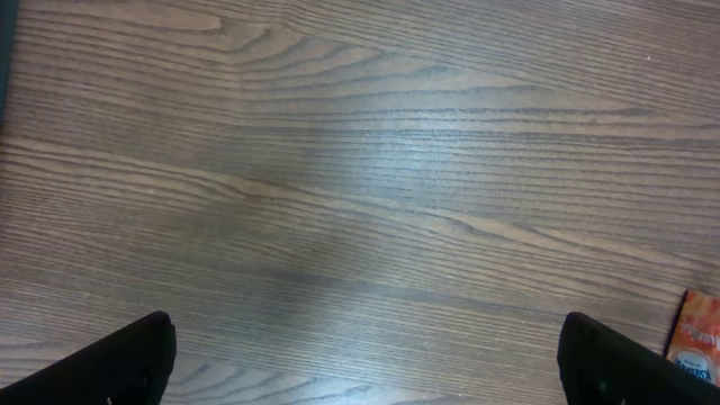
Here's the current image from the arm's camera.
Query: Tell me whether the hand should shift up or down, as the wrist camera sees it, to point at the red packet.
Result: down
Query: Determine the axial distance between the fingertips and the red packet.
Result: 156 mm
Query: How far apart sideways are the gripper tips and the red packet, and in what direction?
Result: right 288 mm
